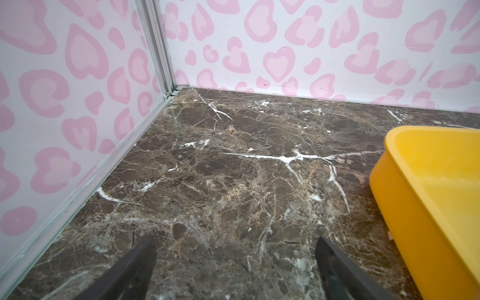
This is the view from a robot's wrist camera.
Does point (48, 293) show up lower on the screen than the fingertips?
Yes.
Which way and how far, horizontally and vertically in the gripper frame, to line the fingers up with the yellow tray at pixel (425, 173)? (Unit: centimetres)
Right: 25.5 centimetres, then down: 4.1 centimetres.
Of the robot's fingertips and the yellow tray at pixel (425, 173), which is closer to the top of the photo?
The yellow tray at pixel (425, 173).
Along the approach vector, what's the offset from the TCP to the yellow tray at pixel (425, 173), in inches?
Around 4.9 inches.
